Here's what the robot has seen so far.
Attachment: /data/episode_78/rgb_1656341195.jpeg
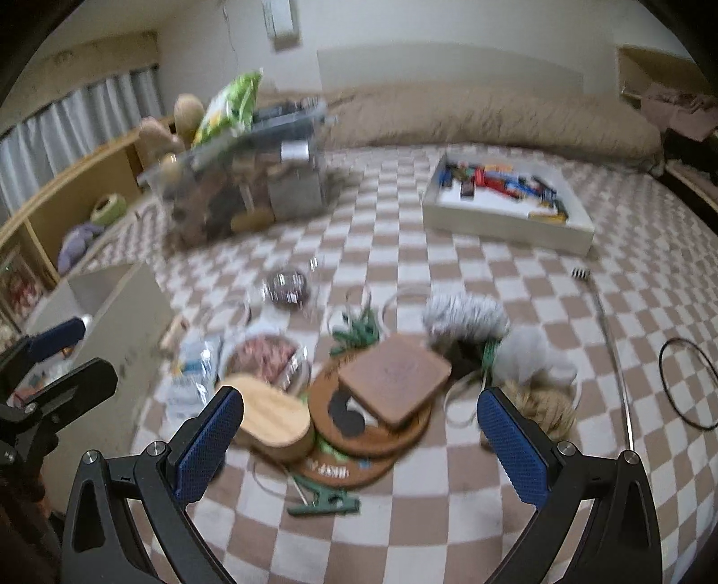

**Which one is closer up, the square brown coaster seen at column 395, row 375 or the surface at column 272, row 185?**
square brown coaster seen at column 395, row 375

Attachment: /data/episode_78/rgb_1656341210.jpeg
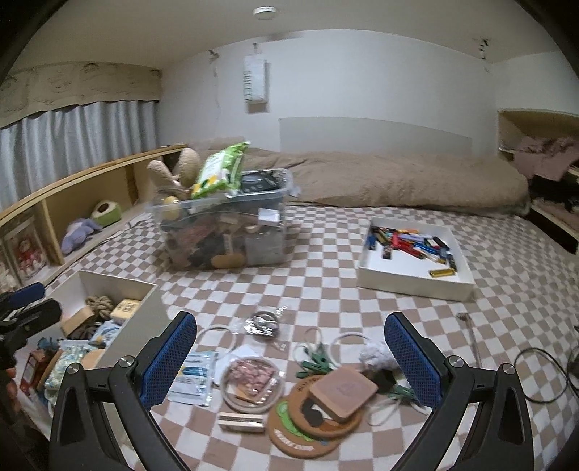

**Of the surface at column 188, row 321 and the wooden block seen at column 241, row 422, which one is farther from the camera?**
wooden block seen at column 241, row 422

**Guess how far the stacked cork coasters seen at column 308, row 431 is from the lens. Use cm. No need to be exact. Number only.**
19

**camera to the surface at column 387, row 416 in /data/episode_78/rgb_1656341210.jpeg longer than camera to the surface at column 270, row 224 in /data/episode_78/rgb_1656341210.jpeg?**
Nope.

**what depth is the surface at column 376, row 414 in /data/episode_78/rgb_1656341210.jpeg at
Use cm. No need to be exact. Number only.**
21

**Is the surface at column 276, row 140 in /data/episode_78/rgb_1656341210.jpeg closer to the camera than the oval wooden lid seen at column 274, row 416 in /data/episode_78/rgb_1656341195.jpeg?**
Nope.

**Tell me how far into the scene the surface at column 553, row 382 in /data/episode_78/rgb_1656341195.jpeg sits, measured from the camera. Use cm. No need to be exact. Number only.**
18

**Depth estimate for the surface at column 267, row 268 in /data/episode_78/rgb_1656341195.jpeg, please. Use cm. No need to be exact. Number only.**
38

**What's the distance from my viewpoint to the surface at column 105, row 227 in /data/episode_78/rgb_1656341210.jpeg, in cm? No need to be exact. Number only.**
75

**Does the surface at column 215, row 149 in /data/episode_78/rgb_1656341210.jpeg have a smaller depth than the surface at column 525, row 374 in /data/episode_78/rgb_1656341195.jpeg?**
Nope.

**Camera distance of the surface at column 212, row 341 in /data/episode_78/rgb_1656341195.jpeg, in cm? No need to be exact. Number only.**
28

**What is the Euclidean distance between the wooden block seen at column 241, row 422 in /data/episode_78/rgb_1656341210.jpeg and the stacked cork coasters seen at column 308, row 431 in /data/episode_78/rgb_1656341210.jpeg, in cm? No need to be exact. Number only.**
8

